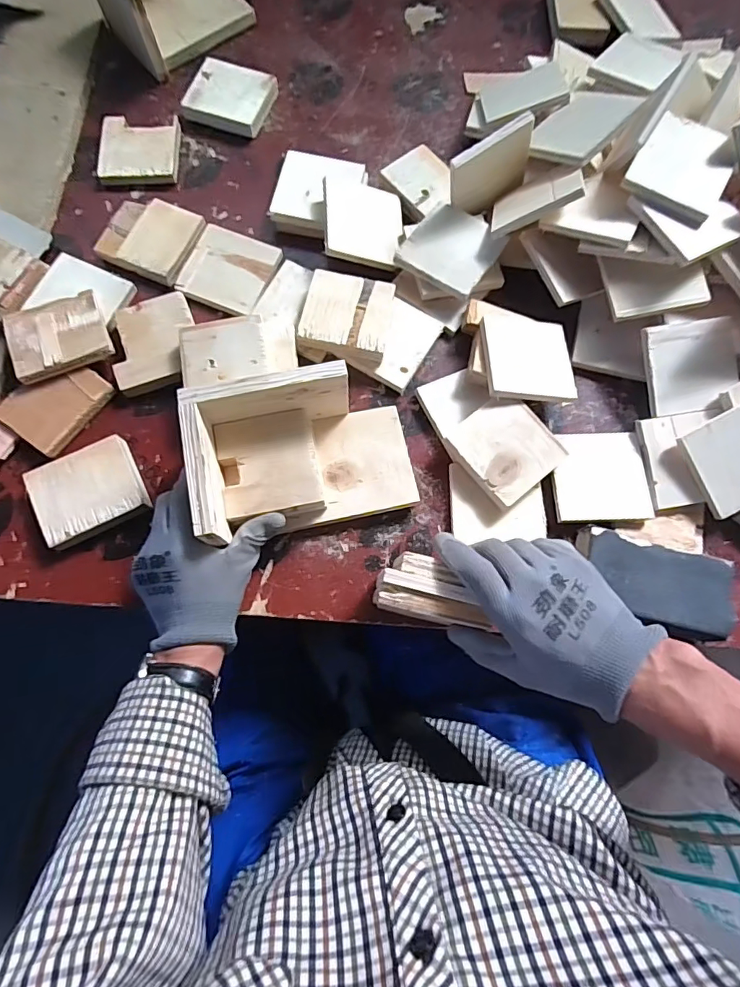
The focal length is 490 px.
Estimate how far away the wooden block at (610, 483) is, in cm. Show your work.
Opposite edges: (552, 477), (646, 477)
True size ≈ 9.3 cm
Apparent size = 646 - 552 = 94 px
Distance from the camera = focal length × true size / apparent size = 490 × 9.3 / 94 = 48.5 cm
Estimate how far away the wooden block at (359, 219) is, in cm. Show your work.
Opposite edges: (363, 184), (363, 265)
True size ≈ 8.8 cm
Apparent size = 265 - 184 = 81 px
Distance from the camera = focal length × true size / apparent size = 490 × 8.8 / 81 = 53.2 cm
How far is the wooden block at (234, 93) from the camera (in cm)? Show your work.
Opposite edges: (188, 86), (270, 111)
True size ≈ 10.2 cm
Apparent size = √((270 - 188)² + (111 - 86)²) = 86 px
Distance from the camera = focal length × true size / apparent size = 490 × 10.2 / 86 = 58.1 cm
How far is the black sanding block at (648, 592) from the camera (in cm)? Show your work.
Opposite edges: (578, 549), (734, 589)
True size ≈ 14.8 cm
Apparent size = √((734 - 578)² + (589 - 549)²) = 161 px
Distance from the camera = focal length × true size / apparent size = 490 × 14.8 / 161 = 45.0 cm
